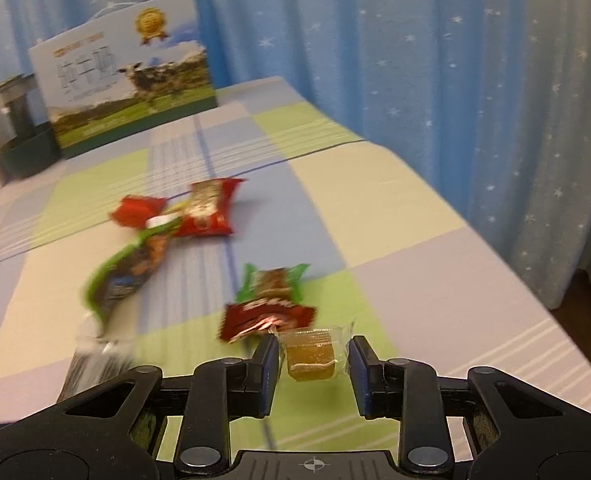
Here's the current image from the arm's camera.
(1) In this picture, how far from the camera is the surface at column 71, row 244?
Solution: 34.2 cm.
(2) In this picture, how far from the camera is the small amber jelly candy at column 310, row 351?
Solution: 13.8 cm.
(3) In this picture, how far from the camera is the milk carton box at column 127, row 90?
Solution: 53.5 cm.
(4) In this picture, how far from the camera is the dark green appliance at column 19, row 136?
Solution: 52.5 cm.
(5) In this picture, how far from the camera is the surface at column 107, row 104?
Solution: 53.6 cm.
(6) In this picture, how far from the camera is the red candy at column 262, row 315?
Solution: 21.5 cm.
